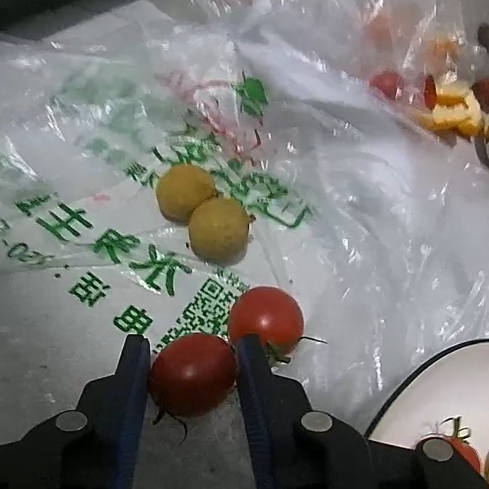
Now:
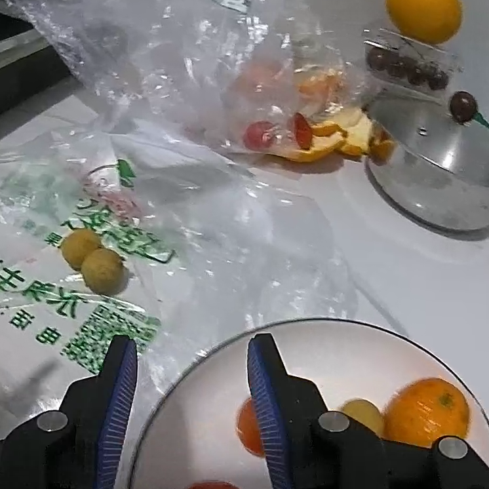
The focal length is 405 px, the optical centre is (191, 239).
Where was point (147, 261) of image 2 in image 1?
[269, 222]
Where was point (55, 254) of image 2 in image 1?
[139, 192]
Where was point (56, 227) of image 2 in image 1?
[139, 154]
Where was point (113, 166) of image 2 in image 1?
[229, 85]
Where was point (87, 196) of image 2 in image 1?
[183, 119]
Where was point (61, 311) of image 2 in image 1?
[152, 281]
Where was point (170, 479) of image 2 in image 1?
out of view
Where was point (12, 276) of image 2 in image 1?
[73, 219]
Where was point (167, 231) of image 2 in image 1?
[303, 185]
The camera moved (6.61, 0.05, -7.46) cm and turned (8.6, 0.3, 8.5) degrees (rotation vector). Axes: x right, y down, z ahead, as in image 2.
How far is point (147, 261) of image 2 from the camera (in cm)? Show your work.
Same point in image 1: (269, 222)
Lens distortion: small
With the camera's turn undone = (269, 222) rotated by (-8.6, -0.3, -8.5) degrees = (268, 271)
Shift in x = 268 - 147 = 121 px
Pixels from centre = 268 - 191 = 77 px
Depth = (focal length × move right - pixels from centre × move ahead) / shift = (405 × 6.61 - 77 × (-7.46)) / 121 = (2677.05 - (-574.42)) / 121 = 3251.47 / 121 = 26.9 cm
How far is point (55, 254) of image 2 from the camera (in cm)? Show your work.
Same point in image 1: (139, 192)
Lens distortion: too large to triangulate
Depth ≈ 26.6 cm
